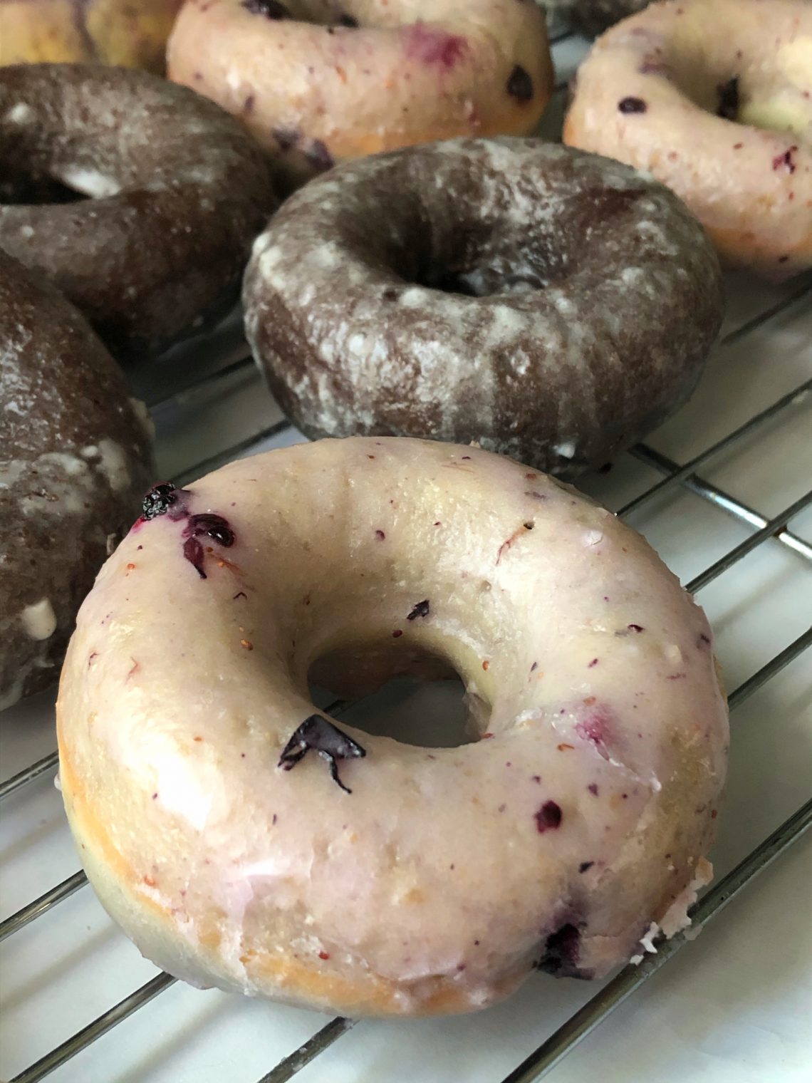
The blueberry donut at pixel 355,806: how wide?
A) 84 mm
B) 49 mm
A)
What is the depth value of the blueberry donut at pixel 355,806?
A) 51 mm
B) 120 mm
C) 184 mm
D) 78 mm
C)
Estimate the distance that separates the blueberry donut at pixel 355,806 and the dark blueberry skin at pixel 322,745.
9 mm
What's the overall length of the chocolate donut at pixel 484,301?
A) 49 mm
B) 222 mm
C) 134 mm
D) 81 mm
D)
Looking at this photo, is the chocolate donut at pixel 484,301 or the dark blueberry skin at pixel 322,745 farther from where the picture was taken?
A) the dark blueberry skin
B) the chocolate donut
B)
